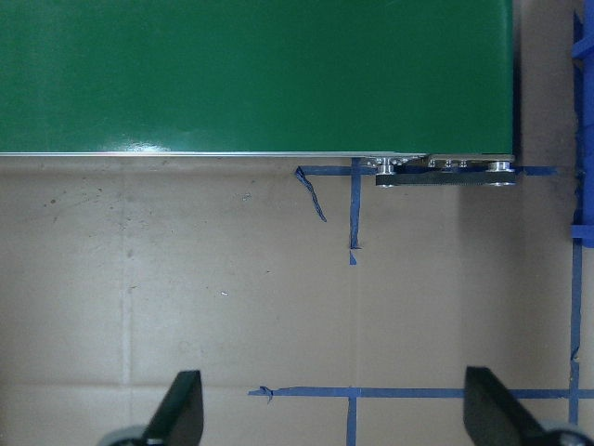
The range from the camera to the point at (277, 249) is 18 in.
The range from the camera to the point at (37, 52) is 16 in.
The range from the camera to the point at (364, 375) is 18 in.
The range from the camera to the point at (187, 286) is 19 in.
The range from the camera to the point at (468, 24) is 15 in.
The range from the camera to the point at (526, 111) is 18 in.
